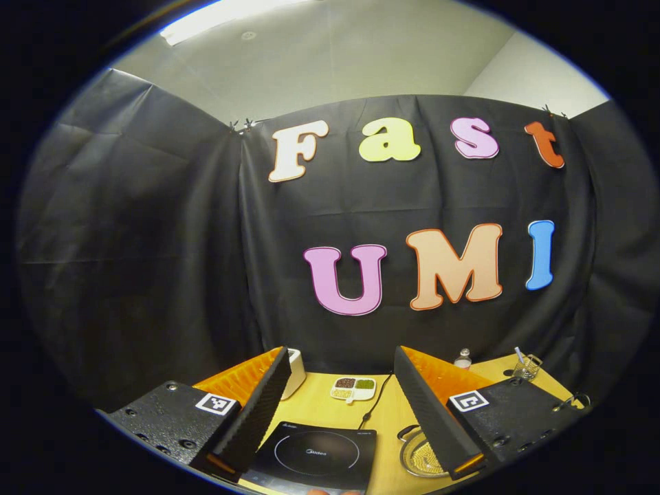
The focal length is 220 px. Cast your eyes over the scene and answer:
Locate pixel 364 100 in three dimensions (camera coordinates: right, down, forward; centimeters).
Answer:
(14.7, -77.3, 79.8)

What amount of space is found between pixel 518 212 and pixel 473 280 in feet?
1.162

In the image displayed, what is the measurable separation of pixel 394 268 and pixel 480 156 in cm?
61.7

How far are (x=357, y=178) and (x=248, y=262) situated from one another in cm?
61.2

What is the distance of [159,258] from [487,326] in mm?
1181

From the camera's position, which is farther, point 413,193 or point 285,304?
point 285,304

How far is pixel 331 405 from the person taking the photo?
0.565 meters

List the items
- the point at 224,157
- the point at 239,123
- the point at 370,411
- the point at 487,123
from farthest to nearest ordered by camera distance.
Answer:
the point at 239,123, the point at 224,157, the point at 487,123, the point at 370,411

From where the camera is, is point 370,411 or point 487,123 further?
point 487,123

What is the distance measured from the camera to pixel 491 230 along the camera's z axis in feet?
2.045

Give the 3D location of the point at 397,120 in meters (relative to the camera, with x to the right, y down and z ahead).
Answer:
(0.275, -0.604, 0.747)

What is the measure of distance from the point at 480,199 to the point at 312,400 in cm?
101.9

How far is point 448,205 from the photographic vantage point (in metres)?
0.684

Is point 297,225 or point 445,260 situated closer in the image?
point 445,260

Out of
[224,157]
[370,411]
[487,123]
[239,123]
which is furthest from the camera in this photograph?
[239,123]

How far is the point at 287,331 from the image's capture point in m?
0.867

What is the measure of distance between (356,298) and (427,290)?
0.857ft

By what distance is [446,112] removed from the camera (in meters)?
0.682

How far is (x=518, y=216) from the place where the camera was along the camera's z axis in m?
0.594

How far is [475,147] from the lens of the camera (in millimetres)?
648

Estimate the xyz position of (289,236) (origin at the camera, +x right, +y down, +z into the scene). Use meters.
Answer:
(-0.161, -0.048, 0.869)

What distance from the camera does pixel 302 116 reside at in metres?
0.886

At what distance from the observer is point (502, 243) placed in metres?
0.618
